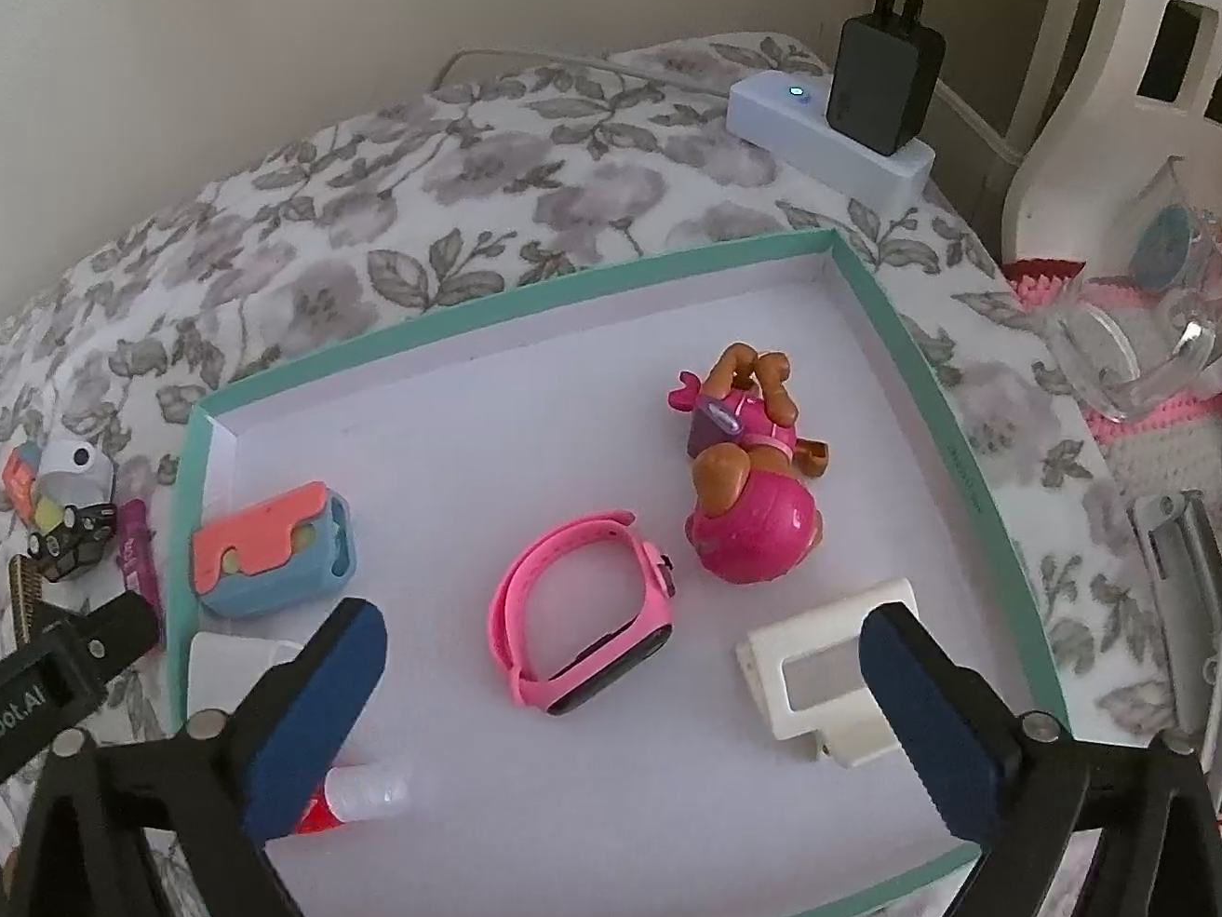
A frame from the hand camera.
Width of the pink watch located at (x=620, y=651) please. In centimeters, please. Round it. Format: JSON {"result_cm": 6}
